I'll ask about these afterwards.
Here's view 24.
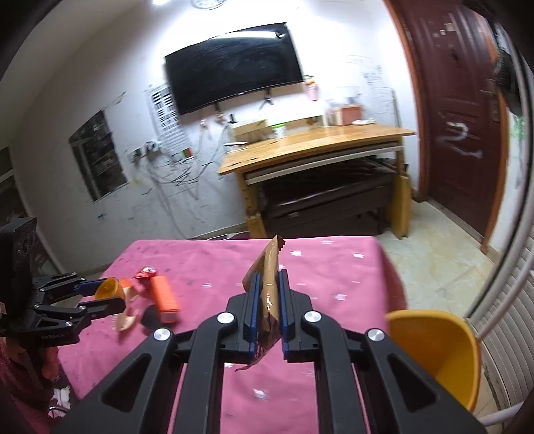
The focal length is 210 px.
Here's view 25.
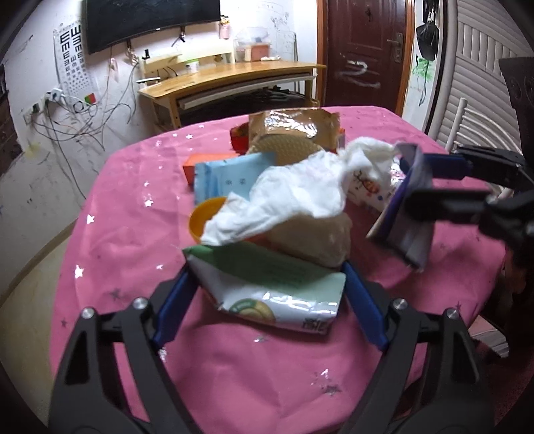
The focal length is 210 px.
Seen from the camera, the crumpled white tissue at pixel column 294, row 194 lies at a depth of 4.3 inches.
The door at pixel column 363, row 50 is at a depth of 48.2 inches.
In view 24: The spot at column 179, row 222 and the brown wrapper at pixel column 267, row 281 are 73.6 inches apart.
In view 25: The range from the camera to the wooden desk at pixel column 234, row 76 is 32.5 inches.
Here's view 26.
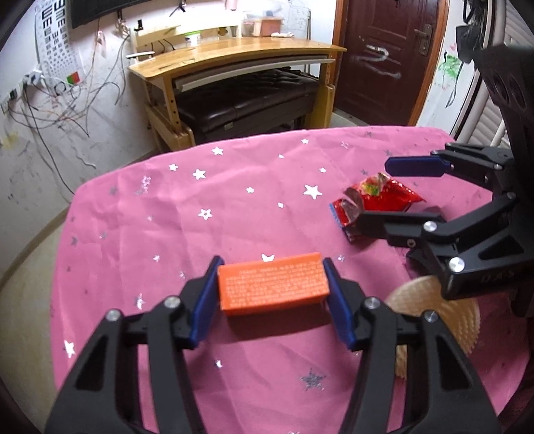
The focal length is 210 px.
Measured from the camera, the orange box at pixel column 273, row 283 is 3.9 inches away.
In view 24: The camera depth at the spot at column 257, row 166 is 37.6 inches.
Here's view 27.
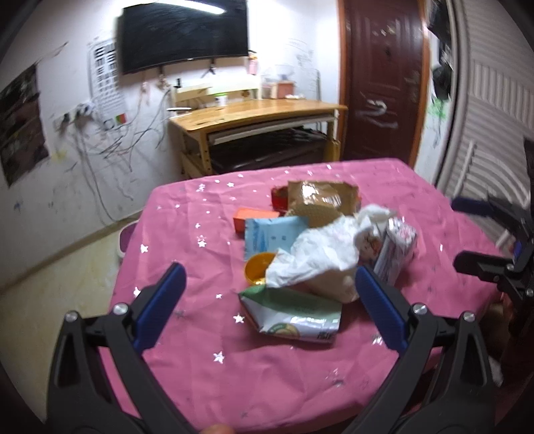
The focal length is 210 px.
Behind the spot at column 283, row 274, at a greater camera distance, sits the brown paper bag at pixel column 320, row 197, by 2.5 inches.
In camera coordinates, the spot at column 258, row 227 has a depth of 9.2 inches.
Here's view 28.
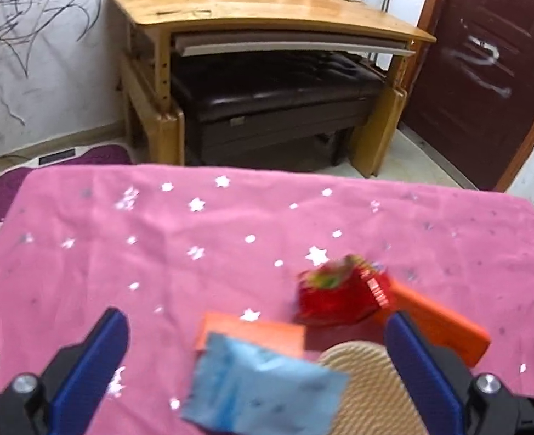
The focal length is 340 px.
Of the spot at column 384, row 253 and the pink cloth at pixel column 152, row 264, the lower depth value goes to the pink cloth at pixel column 152, row 264.
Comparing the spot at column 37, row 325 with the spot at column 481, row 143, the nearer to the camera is the spot at column 37, row 325.
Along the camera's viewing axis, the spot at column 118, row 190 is 9.9 inches out.
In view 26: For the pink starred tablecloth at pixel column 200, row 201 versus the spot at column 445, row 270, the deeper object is the pink starred tablecloth at pixel column 200, row 201.
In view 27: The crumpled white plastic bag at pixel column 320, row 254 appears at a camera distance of 6.5 inches.
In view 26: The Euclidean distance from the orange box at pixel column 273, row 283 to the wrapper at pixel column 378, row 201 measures 3.5 inches.
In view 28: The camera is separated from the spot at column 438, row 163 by 72.5 inches.
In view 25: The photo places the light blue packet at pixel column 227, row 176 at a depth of 6.5 inches.
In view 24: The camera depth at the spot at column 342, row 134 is 41.2 inches.
